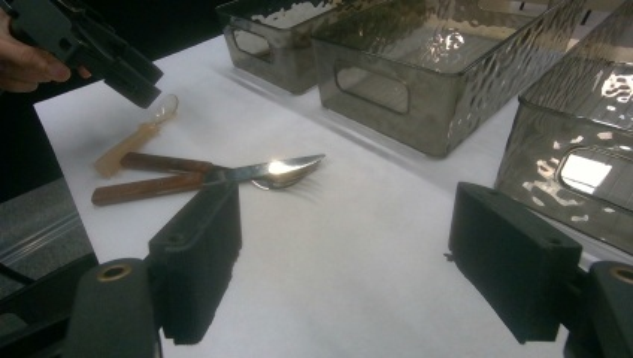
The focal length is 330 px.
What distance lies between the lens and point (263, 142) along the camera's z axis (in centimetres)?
32.1

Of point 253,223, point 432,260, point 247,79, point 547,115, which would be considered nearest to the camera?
point 547,115

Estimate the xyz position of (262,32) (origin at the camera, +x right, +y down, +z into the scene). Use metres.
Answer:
(-0.059, -0.160, 0.353)

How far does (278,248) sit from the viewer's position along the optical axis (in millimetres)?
227

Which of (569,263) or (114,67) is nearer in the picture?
(569,263)

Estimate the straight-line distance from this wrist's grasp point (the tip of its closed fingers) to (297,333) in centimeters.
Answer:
10.8

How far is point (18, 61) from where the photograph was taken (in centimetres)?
25.5

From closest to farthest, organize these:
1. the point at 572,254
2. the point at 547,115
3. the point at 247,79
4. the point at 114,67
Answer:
the point at 572,254, the point at 547,115, the point at 114,67, the point at 247,79

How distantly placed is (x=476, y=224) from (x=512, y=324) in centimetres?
2.5

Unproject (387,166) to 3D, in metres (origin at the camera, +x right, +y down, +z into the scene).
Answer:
(0.060, -0.011, 0.273)

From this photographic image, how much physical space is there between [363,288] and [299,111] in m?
0.22

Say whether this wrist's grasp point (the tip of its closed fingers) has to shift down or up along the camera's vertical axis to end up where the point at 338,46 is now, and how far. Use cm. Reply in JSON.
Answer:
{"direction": "up", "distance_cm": 12.1}

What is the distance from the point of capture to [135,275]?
0.201ft

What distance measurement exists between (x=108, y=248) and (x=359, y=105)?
0.24 metres

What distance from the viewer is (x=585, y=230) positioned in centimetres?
19.8

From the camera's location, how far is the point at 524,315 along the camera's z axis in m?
0.07

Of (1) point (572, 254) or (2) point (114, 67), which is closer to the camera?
(1) point (572, 254)

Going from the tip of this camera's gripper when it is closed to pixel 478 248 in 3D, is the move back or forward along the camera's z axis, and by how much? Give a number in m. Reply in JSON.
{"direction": "back", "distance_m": 0.024}

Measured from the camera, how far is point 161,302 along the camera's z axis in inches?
2.57

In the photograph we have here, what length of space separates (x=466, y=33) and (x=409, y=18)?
105 millimetres

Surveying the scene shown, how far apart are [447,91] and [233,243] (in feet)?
0.64

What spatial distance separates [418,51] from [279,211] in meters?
0.30

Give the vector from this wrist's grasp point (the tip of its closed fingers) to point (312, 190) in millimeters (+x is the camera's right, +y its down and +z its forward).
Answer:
(-11, 2, 152)

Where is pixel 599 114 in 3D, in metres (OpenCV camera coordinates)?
(0.252, -0.058, 0.287)

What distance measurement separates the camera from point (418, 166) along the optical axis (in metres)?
0.27

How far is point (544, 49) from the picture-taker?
315 mm

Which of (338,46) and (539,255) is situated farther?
(338,46)
